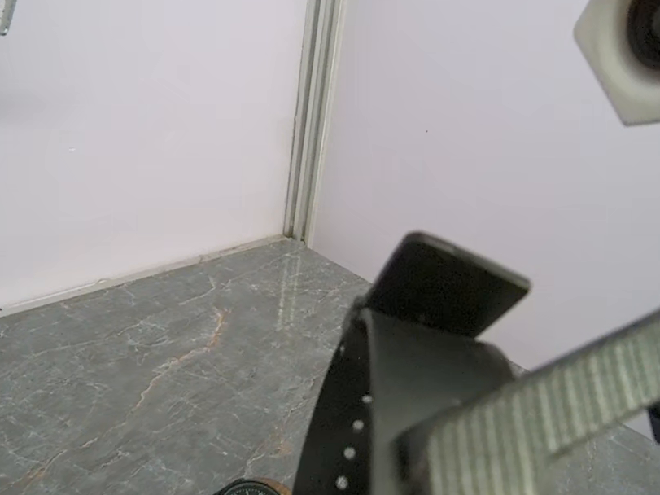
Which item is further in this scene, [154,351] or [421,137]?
[421,137]

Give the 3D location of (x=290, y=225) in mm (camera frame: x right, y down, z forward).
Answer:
(-60, -27, 893)

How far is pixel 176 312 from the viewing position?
1.992 feet

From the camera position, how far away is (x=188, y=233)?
743 mm

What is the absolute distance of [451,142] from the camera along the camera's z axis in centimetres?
71.0

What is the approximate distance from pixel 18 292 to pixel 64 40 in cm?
24.2

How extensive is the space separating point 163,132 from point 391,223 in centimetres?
31.8

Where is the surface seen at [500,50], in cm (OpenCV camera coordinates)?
(19.7, -20.6, 65.6)

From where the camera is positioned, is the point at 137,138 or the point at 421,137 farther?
the point at 421,137

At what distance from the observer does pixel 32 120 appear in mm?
569

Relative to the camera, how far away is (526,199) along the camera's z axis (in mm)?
652

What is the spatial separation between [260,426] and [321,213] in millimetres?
458

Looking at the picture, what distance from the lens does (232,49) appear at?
72.6cm

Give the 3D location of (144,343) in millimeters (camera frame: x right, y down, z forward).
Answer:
(-183, 92, 545)

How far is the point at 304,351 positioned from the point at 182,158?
291 mm

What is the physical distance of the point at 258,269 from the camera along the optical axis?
2.391ft

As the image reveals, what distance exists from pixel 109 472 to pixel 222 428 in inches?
3.71

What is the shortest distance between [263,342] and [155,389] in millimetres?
130

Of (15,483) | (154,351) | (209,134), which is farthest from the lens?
(209,134)

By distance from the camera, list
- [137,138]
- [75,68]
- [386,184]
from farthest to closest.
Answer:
1. [386,184]
2. [137,138]
3. [75,68]

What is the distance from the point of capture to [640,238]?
57.3cm

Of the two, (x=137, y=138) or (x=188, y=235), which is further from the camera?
(x=188, y=235)

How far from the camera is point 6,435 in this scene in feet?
1.36
